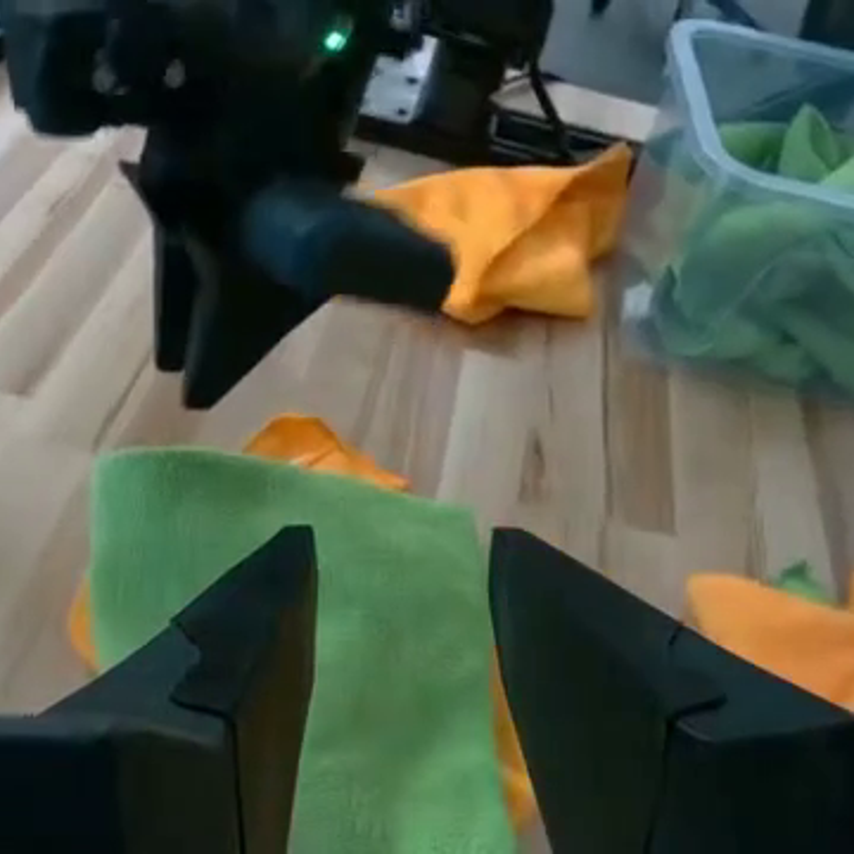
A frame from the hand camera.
Is the green towel at (397, 793) positioned nearer to the camera than the orange cloth at (523, 221), or farther away from it? Answer with closer or farther. Answer in JSON.
=> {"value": "closer"}
Which way must the orange cloth at (523, 221) move to reach the orange towel at (297, 440), left or right? Answer in JSON.
=> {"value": "left"}
i'm wondering: would 20 in forward take the fingertips past the orange towel at (297, 440)? Answer in JSON.
=> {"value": true}
